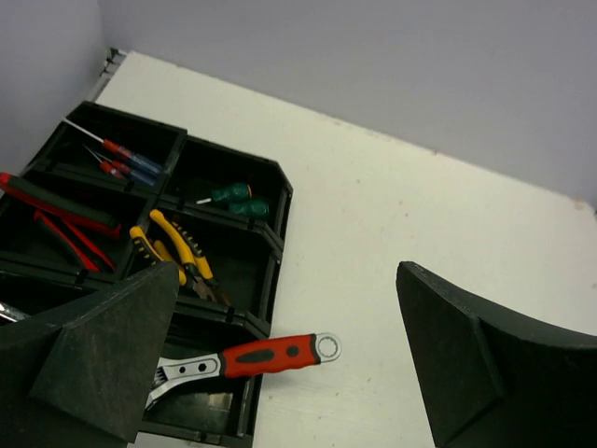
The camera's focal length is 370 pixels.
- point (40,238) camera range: 43.7 cm
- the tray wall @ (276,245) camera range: 48.9 cm
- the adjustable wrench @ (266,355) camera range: 38.6 cm
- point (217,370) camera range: 37.7 cm
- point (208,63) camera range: 67.6 cm
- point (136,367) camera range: 11.3 cm
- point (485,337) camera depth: 7.9 cm
